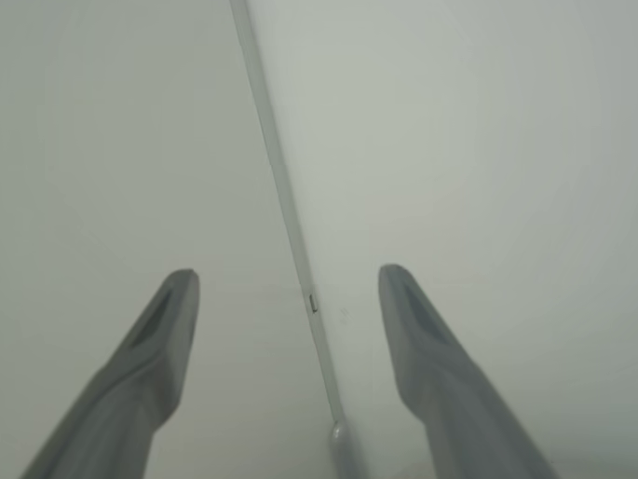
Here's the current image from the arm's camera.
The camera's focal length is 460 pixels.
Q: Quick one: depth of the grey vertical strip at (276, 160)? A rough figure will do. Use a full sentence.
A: Looking through the camera, the grey vertical strip at (276, 160) is about 61 centimetres away.
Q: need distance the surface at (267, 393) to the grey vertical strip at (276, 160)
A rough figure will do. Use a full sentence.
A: The distance of the surface at (267, 393) from the grey vertical strip at (276, 160) is about 31 centimetres.
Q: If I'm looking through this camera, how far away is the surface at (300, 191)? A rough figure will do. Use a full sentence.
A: The camera sees the surface at (300, 191) at a depth of 64 centimetres.
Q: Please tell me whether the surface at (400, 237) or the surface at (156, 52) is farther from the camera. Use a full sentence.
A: Of the pair the surface at (400, 237) and the surface at (156, 52), the one farther out is the surface at (400, 237).
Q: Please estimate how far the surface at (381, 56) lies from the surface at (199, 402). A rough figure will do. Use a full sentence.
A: A string stretched from the surface at (381, 56) to the surface at (199, 402) would measure 44 centimetres.
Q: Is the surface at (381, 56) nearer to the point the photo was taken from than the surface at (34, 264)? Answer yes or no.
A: no
